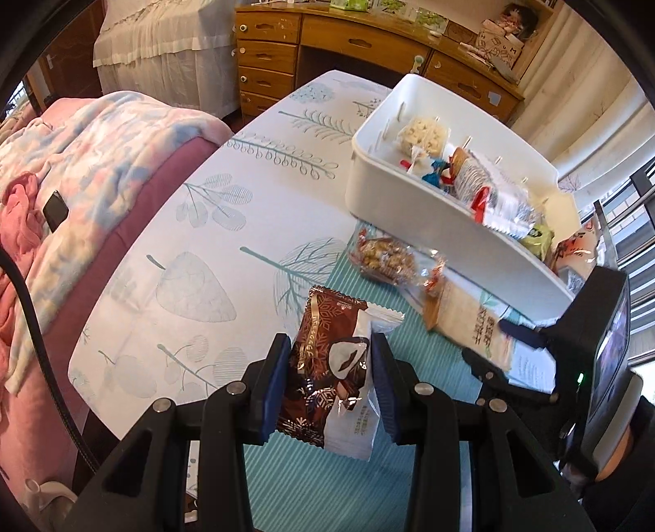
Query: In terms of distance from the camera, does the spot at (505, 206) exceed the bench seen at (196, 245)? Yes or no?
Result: no
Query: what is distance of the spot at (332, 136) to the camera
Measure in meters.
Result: About 0.312 meters from the camera.
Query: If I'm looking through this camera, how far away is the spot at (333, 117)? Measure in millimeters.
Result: Close to 333 millimeters.
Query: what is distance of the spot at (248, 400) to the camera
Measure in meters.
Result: Estimated at 0.069 meters.
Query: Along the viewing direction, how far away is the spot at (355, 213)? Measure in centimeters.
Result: Estimated at 25.4 centimeters.
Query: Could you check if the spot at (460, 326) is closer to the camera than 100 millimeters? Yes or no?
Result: no
